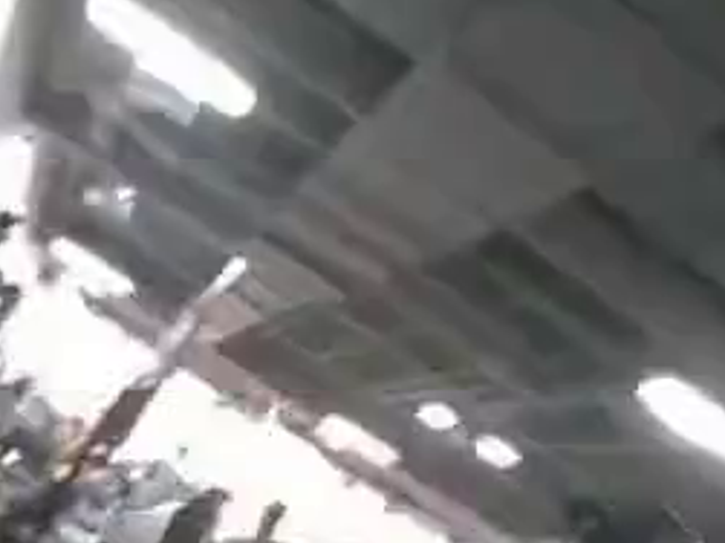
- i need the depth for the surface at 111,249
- 10330 mm.
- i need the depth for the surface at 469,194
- 6006 mm.
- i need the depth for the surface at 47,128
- 10210 mm.
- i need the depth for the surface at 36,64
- 9504 mm.
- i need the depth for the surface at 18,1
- 7784 mm.
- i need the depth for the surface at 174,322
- 10250 mm.
